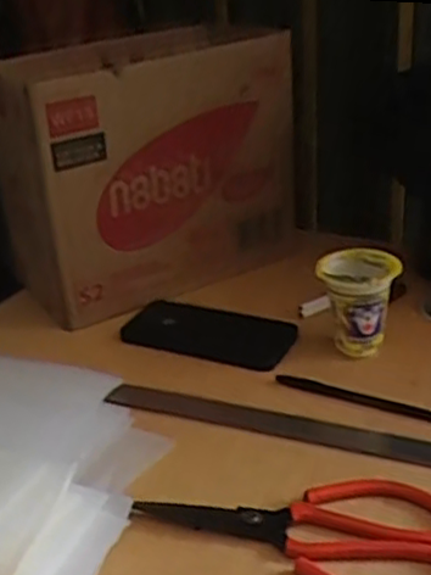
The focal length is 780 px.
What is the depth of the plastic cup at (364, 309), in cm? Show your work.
Endpoints: (360, 247), (360, 358)
Physical size ~ 9.8 cm
Size in the image = 358 - 247 = 111 px
Depth = focal length * physical size / size in the image = 780 * 9.8 / 111 = 68.9 cm
